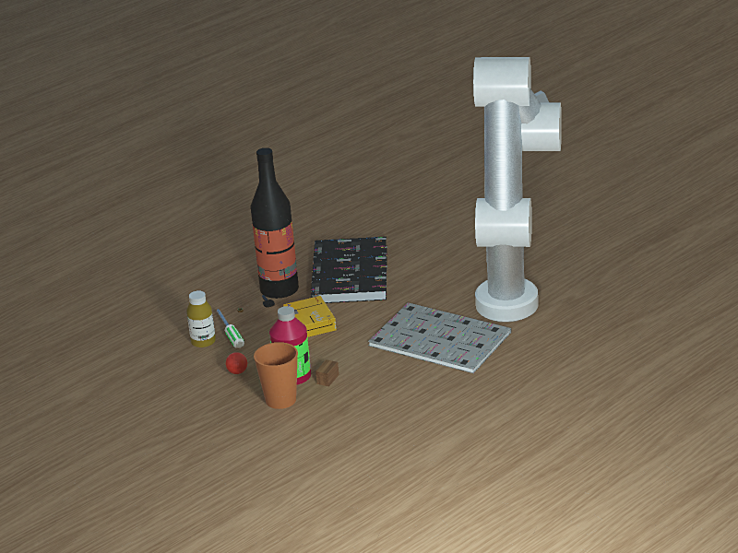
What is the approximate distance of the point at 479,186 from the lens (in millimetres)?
3985

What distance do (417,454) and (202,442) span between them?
14.86 inches

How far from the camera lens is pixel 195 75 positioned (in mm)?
4580

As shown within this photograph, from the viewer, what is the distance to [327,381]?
336.9 cm

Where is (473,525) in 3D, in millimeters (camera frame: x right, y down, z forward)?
(167, 399, 3004)

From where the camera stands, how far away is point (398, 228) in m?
3.856

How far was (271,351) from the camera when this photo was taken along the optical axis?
3.333 m

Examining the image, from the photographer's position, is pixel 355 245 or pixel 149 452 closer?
pixel 149 452

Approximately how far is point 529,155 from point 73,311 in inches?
42.27

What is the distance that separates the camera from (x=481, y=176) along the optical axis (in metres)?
4.024

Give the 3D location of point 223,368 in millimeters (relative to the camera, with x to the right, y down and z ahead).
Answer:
(-267, 168, 3450)

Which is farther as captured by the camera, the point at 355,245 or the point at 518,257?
the point at 355,245

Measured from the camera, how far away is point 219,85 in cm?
451.9

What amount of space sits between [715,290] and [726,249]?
159 millimetres

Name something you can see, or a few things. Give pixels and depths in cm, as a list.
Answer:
- book (440, 337): 347.0 cm
- block (327, 372): 336.3 cm

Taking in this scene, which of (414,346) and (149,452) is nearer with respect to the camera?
(149,452)

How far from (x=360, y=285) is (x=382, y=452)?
1.712ft

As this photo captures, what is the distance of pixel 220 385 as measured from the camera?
340.2 cm
